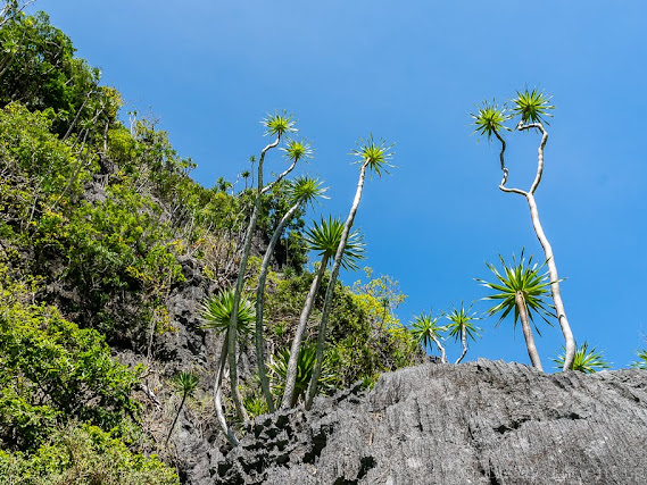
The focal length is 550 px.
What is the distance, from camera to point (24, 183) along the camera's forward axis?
1657cm

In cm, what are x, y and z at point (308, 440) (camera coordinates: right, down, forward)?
(-22, 292, 809)

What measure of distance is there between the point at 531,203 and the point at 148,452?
33.6ft

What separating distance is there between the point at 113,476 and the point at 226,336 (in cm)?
336

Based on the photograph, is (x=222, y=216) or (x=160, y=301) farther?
(x=222, y=216)

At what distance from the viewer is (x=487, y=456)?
674 cm

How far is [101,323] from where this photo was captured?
15939mm

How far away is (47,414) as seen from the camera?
9642 millimetres

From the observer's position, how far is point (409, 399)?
8145 mm

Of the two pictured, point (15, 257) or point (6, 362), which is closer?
point (6, 362)

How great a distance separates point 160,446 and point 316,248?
608 cm

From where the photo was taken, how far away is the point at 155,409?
14.5 metres

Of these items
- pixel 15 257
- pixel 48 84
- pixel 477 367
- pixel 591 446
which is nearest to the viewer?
pixel 591 446

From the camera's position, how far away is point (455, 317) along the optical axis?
14314 mm

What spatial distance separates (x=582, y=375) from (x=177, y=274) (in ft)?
46.0

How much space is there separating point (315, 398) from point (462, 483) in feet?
11.8

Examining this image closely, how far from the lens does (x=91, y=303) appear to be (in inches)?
656

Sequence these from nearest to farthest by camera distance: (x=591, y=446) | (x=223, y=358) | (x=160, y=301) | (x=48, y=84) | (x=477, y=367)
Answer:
(x=591, y=446), (x=477, y=367), (x=223, y=358), (x=160, y=301), (x=48, y=84)

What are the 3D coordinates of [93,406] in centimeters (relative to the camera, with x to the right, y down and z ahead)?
(-455, 325, 1084)

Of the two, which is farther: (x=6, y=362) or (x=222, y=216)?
(x=222, y=216)

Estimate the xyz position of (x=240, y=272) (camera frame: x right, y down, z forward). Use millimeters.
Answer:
(-1665, 593, 10985)

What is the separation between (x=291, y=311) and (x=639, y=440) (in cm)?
1533

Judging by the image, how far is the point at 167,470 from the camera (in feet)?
33.6
